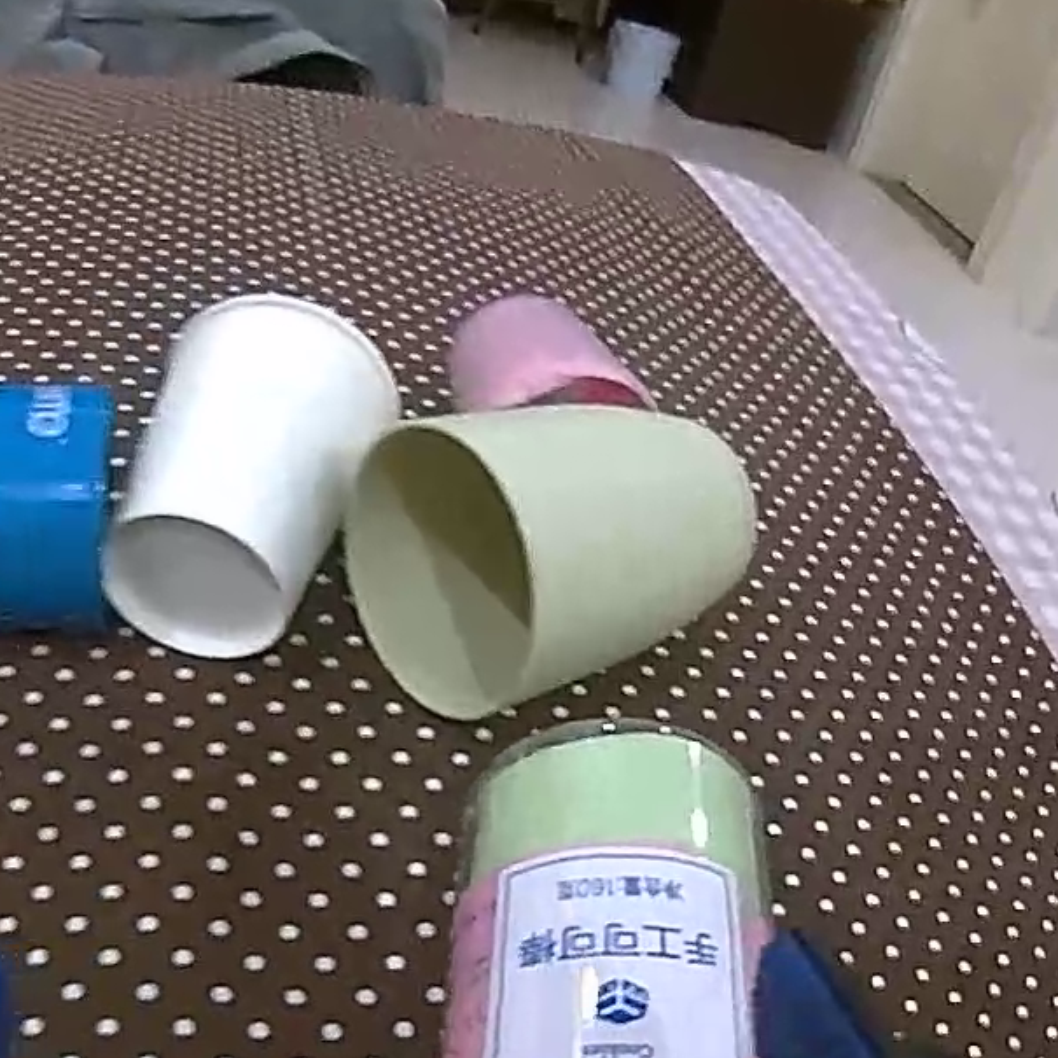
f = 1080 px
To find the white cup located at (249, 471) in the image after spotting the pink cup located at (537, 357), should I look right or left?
left

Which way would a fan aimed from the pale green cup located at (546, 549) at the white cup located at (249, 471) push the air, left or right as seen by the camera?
left

